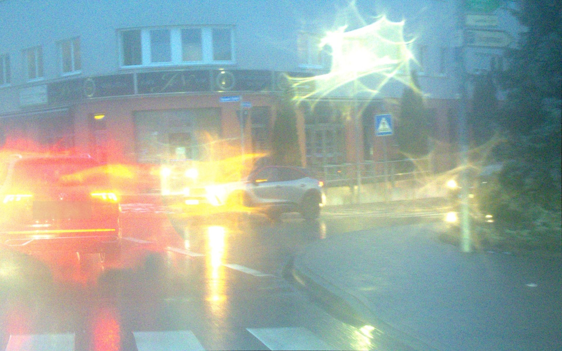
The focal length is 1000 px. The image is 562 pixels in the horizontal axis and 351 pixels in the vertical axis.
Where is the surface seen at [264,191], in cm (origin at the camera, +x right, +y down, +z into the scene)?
(-38, 51, 2620)

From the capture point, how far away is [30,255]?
13.2m

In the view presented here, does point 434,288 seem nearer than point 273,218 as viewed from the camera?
Yes

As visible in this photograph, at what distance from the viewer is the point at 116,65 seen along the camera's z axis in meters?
34.7

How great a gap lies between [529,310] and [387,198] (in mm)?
28218

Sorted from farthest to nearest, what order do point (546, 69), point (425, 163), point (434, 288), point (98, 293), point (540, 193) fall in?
point (425, 163)
point (540, 193)
point (546, 69)
point (98, 293)
point (434, 288)

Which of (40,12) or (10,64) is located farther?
(10,64)

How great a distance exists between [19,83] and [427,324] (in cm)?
3366

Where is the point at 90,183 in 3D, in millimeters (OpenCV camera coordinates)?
(-2523, 153, 13432)

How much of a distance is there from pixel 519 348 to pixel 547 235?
306 inches

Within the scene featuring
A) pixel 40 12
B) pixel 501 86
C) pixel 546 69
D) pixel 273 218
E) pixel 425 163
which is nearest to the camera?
pixel 546 69

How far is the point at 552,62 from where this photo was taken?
15.0 m

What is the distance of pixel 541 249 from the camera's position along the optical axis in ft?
48.8

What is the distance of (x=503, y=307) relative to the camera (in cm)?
966

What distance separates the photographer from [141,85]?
3433 cm

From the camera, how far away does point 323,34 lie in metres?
38.2

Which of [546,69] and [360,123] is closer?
[546,69]

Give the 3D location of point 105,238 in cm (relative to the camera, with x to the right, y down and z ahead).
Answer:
(-233, 89, 1345)

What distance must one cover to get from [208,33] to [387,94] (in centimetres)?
675

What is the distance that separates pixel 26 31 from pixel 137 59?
4.52 m

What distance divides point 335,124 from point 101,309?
85.0 feet

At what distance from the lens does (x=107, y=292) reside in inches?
527

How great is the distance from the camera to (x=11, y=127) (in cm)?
4197
